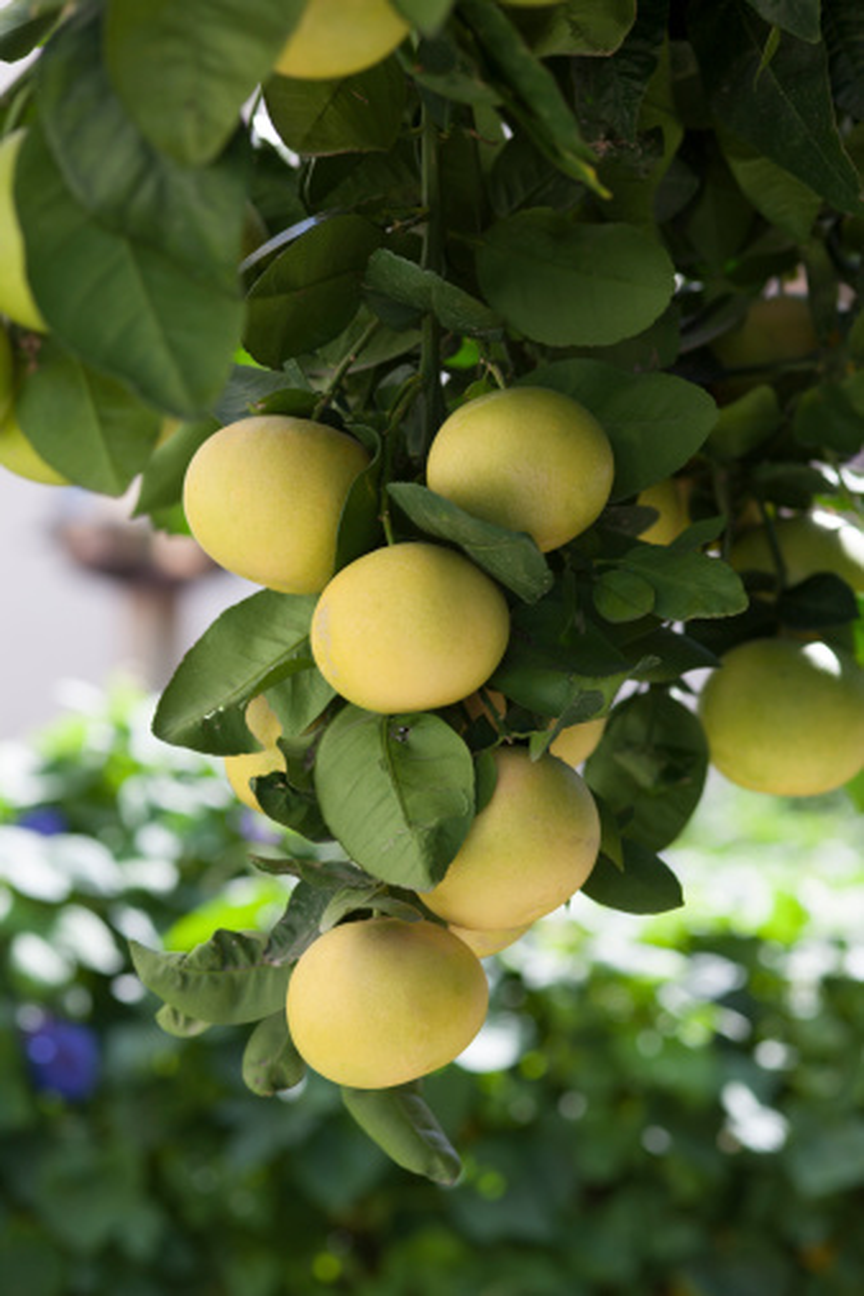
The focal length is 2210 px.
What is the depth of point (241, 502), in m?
1.097
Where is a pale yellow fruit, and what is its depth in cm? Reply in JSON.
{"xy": [384, 1003], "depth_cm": 111.5}
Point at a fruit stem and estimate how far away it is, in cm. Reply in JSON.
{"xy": [435, 267], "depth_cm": 117.1}
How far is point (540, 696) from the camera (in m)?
1.087
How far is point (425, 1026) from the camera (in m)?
1.126
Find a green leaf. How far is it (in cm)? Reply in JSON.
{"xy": [123, 290], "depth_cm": 91.0}
